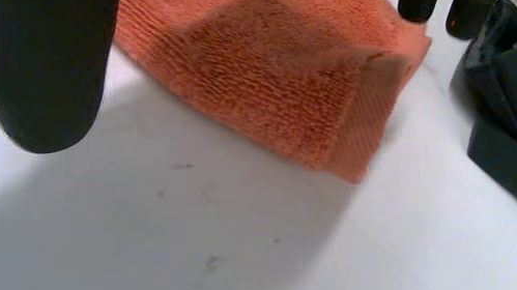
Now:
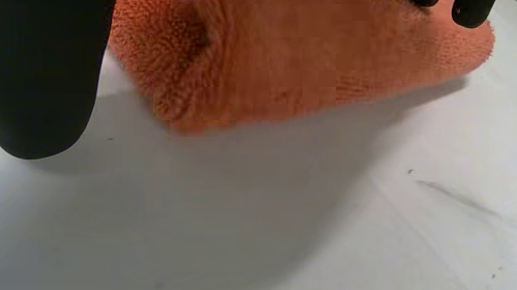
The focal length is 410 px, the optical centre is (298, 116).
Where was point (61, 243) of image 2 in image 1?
out of view
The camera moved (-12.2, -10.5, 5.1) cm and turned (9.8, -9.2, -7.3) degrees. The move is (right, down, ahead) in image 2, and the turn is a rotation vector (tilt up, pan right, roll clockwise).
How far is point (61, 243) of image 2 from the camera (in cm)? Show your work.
Same point in image 1: out of view, so can't triangulate
Depth ≈ 9.0 cm
